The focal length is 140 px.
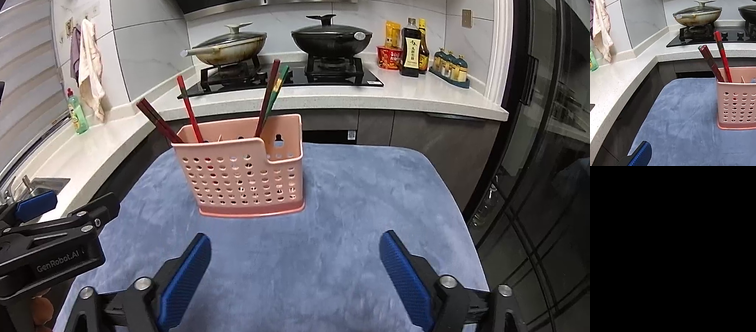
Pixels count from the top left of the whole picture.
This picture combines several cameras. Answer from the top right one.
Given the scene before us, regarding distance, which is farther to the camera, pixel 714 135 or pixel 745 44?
pixel 745 44

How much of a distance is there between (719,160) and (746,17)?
31.29 inches

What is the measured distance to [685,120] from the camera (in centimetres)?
37.9

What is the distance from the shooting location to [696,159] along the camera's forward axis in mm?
272

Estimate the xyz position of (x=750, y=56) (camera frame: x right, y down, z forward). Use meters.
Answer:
(0.355, -0.136, 0.574)

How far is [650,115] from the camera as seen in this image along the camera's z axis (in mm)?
434

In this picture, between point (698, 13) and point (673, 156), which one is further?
point (698, 13)

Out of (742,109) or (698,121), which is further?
(698,121)

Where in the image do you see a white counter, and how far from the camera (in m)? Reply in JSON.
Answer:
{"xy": [600, 93], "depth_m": 0.540}

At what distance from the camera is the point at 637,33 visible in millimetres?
802

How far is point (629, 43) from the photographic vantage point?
0.74 m

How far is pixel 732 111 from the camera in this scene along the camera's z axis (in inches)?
11.01

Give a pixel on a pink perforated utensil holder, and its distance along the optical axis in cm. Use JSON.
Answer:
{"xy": [752, 99], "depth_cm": 24.8}

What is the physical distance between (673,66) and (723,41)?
29.9 centimetres

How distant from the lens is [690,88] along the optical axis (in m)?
0.50

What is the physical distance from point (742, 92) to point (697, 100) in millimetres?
207

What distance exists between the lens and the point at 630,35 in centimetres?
74.1

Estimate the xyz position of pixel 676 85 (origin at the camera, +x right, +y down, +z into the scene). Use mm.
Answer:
(12, 10, 539)

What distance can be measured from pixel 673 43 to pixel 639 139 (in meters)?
0.59
